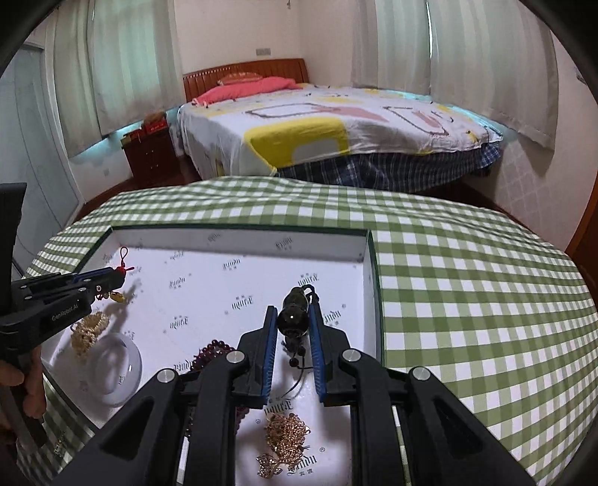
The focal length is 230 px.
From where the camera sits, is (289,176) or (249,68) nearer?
(289,176)

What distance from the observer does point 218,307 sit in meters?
0.183

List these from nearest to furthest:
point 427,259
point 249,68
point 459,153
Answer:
point 427,259 < point 459,153 < point 249,68

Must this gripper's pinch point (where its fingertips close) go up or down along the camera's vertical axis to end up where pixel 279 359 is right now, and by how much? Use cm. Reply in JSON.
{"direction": "down", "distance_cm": 3.4}

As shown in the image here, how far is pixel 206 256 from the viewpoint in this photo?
0.752 ft

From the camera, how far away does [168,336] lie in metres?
0.163

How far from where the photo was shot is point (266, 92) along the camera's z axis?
61.52 inches

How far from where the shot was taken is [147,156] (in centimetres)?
157.3

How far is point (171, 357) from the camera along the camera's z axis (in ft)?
0.487

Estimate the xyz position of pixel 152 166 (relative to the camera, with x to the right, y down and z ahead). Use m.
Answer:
(-1.240, -0.801, 1.656)

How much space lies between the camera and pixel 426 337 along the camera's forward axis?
0.145m

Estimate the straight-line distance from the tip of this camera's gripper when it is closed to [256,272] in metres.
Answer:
0.087

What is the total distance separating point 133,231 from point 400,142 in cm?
61.3

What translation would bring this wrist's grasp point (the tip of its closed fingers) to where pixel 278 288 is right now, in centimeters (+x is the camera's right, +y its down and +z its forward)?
(-1.2, -1.0, 6.2)

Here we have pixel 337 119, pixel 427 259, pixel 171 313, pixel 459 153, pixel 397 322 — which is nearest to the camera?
pixel 397 322

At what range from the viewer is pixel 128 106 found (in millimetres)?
1366

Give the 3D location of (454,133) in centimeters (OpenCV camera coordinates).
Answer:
(65.3, -49.3, 64.3)

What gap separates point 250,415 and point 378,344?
3.57 inches

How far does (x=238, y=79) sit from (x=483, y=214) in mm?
2114

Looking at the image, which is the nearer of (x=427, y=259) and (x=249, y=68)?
(x=427, y=259)

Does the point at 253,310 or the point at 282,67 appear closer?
the point at 253,310

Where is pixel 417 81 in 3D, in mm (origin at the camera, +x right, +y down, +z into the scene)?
(843, -1168, 1016)

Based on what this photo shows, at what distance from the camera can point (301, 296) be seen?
0.437 ft

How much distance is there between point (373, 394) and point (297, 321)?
6.0 centimetres

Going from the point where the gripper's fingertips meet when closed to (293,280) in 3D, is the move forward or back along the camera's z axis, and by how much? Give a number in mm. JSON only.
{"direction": "forward", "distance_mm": 67}

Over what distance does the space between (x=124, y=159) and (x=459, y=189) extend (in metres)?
2.889

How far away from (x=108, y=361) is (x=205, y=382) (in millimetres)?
169
